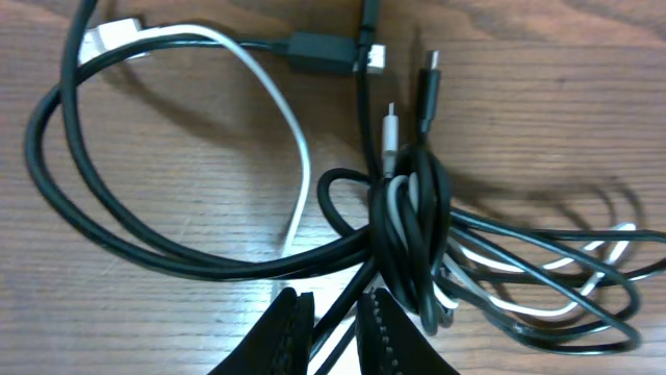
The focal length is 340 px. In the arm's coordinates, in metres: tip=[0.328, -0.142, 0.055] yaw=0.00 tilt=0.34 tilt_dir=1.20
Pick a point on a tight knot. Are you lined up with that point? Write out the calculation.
Tight knot: at (411, 229)
Going straight down, the gripper lands at: (316, 240)
Offset right in the picture ≈ 0.022 m
Offset up in the picture ≈ 0.023 m
Picture right, in the arm's axes = (cos(yaw), sin(yaw)) = (cos(0.00), sin(0.00)) = (1.000, 0.000)
Picture up, in the arm's axes = (-sin(yaw), cos(yaw)) = (0.000, 1.000)
Move = offset right × picture right + offset up × picture up = 0.022 × (1.000, 0.000) + 0.023 × (0.000, 1.000) = (0.022, 0.023) m
Goal = tip + move = (0.328, -0.142) + (0.022, 0.023) = (0.350, -0.119) m
Distance to move = √(0.022² + 0.023²) = 0.032 m
Lined up (within 0.02 m)? 0.032 ≥ 0.02, so no
